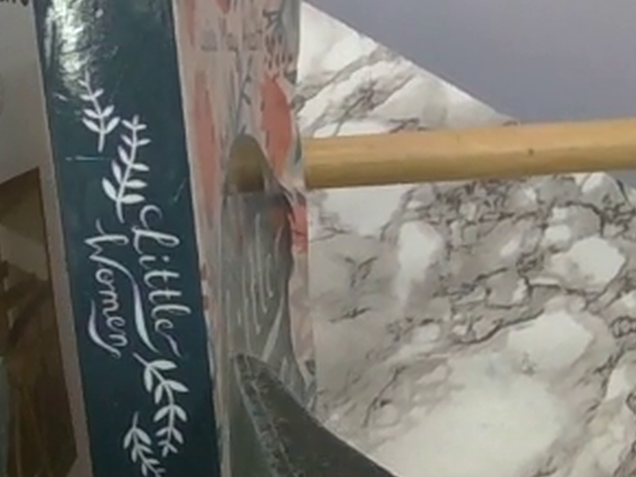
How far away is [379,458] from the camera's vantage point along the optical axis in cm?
35.5

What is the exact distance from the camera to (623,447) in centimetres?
36.3

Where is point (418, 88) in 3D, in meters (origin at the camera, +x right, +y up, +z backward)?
(0.045, 0.071, -0.463)

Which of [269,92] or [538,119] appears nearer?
[269,92]

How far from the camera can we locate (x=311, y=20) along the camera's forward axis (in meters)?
0.49

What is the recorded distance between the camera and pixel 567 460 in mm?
359

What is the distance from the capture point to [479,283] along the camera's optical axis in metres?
0.40

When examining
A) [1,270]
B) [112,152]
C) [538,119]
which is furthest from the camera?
[538,119]

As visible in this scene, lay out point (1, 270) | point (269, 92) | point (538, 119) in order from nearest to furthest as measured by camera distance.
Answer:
1. point (1, 270)
2. point (269, 92)
3. point (538, 119)

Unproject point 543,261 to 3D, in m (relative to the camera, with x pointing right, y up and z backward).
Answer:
(0.090, -0.010, -0.409)

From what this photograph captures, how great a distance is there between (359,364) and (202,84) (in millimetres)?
240

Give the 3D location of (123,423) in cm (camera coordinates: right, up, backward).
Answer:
(-3.1, -2.9, -14.5)

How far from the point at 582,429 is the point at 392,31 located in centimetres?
22.5

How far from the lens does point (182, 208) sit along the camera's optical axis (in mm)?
140

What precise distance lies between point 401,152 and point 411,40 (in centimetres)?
22.8

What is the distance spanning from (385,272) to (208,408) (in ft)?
0.85

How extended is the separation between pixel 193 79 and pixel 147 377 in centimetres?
4.7

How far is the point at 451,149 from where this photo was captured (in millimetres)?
276

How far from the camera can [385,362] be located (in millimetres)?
378

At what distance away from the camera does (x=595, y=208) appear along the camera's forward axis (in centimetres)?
42.6

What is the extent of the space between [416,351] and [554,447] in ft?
0.20

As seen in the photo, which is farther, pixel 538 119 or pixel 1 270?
pixel 538 119

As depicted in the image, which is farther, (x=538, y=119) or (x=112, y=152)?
(x=538, y=119)
